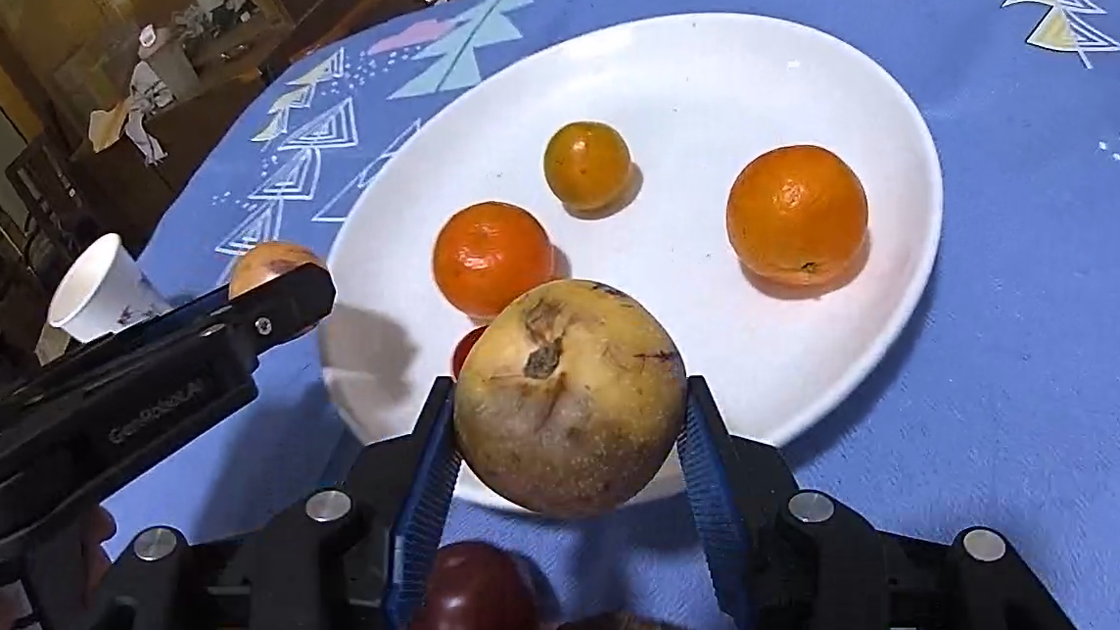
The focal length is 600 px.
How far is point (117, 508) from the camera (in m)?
0.252
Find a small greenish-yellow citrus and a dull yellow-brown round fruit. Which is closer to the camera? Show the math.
Small greenish-yellow citrus: pixel (586, 166), depth ≈ 24.6 cm
Dull yellow-brown round fruit: pixel (570, 396), depth ≈ 10.1 cm
Compare the depths: 10.1 < 24.6
Closer to the camera: dull yellow-brown round fruit
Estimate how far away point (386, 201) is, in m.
0.294
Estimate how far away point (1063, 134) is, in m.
0.201
